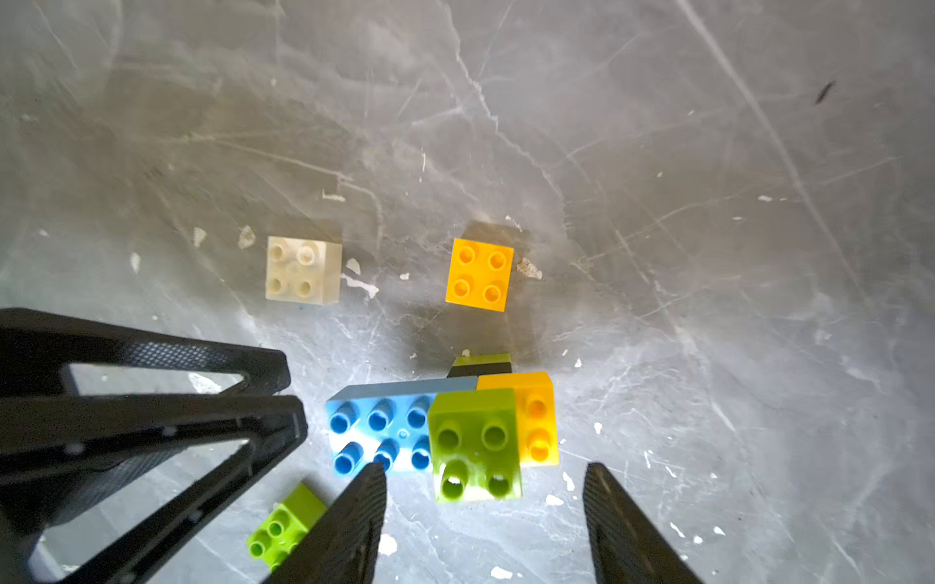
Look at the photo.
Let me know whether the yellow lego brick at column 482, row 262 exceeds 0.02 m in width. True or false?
True.
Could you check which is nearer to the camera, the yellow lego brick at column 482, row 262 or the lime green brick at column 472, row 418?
The lime green brick.
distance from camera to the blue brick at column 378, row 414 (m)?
Approx. 0.136 m.
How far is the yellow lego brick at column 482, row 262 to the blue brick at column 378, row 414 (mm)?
Approx. 83 mm.
